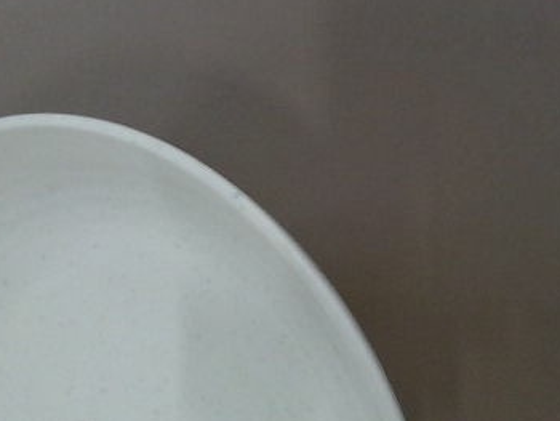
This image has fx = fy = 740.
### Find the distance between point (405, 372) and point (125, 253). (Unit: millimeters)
81

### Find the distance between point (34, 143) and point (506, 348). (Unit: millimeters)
130

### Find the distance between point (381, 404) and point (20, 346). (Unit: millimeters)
106

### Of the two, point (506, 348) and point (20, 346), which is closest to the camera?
point (506, 348)

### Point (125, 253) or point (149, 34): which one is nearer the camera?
point (125, 253)

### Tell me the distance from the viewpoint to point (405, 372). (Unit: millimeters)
199

